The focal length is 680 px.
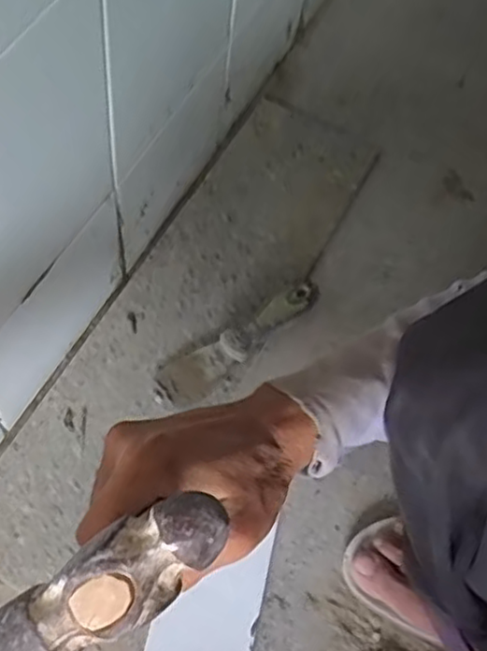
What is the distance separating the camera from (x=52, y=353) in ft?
2.078

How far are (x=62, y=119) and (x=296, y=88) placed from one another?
0.380 metres

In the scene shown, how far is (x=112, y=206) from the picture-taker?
58.5cm

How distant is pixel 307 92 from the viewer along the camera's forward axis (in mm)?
799

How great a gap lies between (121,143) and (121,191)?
5.6cm

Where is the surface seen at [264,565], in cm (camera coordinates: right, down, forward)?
(1.7, 20.7, 56.9)

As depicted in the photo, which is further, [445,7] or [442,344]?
[445,7]

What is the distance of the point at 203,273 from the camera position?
69.1 centimetres

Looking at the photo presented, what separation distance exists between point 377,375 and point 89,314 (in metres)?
0.359

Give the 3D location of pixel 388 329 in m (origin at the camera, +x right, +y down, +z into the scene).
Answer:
(0.077, 0.004, 0.384)

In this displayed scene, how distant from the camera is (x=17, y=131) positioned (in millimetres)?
525

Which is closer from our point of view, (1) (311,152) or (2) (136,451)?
(2) (136,451)

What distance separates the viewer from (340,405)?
0.345 metres

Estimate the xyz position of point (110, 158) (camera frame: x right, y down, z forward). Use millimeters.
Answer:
(-105, -127, 540)

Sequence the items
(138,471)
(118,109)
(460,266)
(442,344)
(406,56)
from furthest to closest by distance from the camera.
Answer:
(406,56) > (460,266) > (118,109) > (138,471) > (442,344)

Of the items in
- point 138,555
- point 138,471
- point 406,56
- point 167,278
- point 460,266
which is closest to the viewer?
point 138,555

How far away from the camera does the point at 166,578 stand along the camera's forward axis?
0.769 ft

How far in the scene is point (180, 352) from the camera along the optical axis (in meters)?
0.651

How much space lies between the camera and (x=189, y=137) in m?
0.681

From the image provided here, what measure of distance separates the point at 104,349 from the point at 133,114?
0.216 metres

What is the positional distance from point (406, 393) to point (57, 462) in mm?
397

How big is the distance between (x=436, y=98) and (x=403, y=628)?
0.615 meters

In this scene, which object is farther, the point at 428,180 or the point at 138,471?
the point at 428,180
